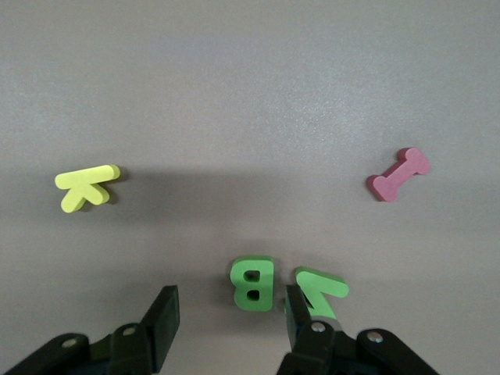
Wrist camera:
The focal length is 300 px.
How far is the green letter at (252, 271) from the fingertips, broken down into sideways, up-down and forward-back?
right: 1.2 centimeters, up: 1.0 centimeters, forward: 1.5 centimeters

